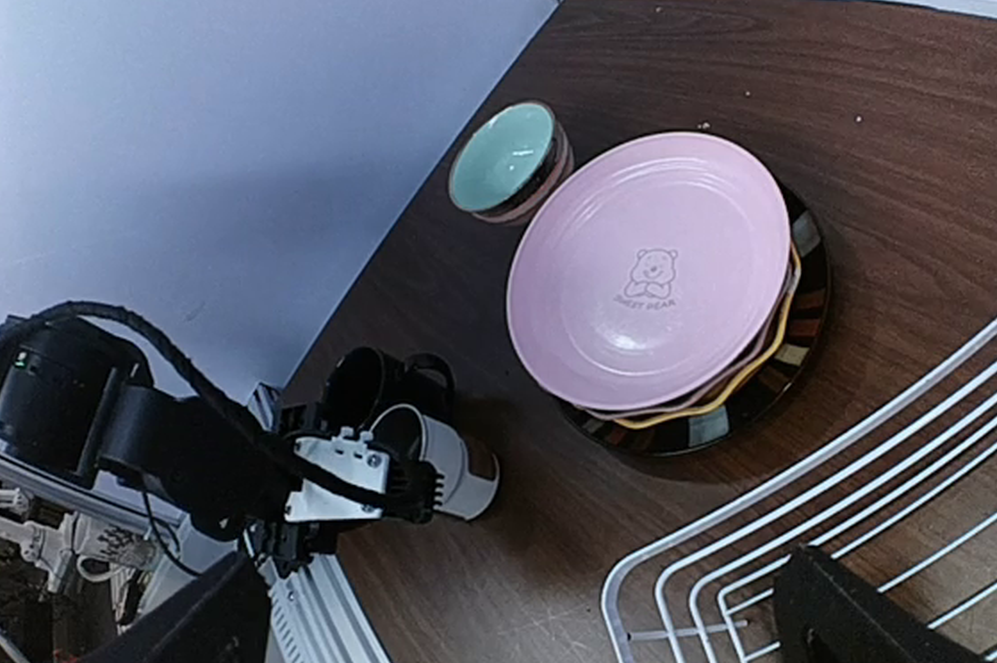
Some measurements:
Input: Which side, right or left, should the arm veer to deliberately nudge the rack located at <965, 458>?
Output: right
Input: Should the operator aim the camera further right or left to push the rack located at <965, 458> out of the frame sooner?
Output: left
